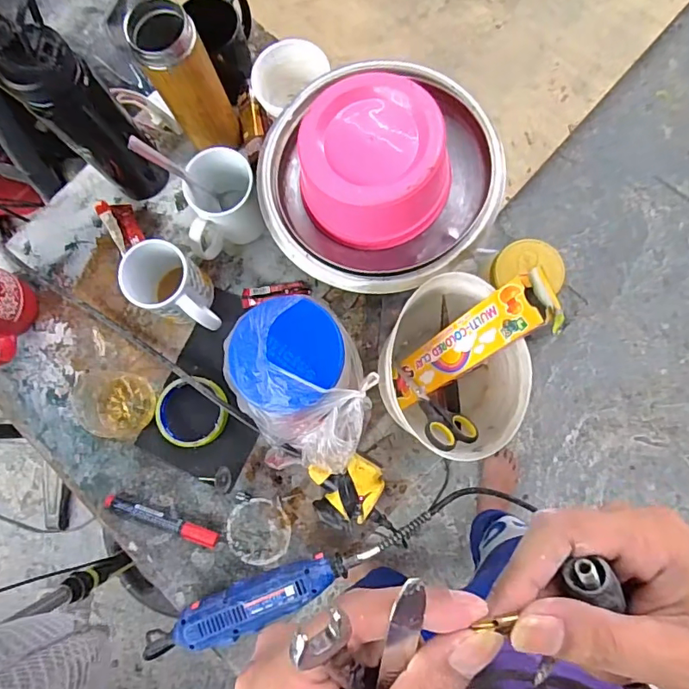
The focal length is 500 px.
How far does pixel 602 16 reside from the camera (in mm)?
1447

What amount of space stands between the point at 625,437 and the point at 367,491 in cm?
102.7

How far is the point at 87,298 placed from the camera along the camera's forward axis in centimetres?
65.9

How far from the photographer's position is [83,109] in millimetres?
507

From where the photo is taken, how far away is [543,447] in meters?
1.30

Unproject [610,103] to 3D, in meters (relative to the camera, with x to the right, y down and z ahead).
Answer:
(0.752, -0.683, 1.438)

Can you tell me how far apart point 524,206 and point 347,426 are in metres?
1.11

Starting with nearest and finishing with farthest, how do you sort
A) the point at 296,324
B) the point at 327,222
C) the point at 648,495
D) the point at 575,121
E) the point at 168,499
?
the point at 296,324 → the point at 327,222 → the point at 168,499 → the point at 648,495 → the point at 575,121

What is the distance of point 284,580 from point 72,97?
548 mm

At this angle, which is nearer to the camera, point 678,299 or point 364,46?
point 678,299

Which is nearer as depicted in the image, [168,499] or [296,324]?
[296,324]

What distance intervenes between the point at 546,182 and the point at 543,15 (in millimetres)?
479

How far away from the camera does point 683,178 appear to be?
1419 mm

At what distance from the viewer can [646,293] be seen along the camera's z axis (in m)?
1.36

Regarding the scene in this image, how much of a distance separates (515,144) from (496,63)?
10.91 inches

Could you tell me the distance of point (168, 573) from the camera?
59.6cm

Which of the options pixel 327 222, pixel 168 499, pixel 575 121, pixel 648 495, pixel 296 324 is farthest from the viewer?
pixel 575 121

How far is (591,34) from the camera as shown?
4.704 feet

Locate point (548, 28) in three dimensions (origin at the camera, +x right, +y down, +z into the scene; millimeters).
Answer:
(573, -890, 1432)

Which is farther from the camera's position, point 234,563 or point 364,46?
point 364,46

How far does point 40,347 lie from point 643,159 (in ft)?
5.12

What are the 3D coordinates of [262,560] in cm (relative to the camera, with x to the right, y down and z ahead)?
(-9.9, 26.2, 59.2)

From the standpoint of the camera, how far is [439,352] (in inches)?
20.76
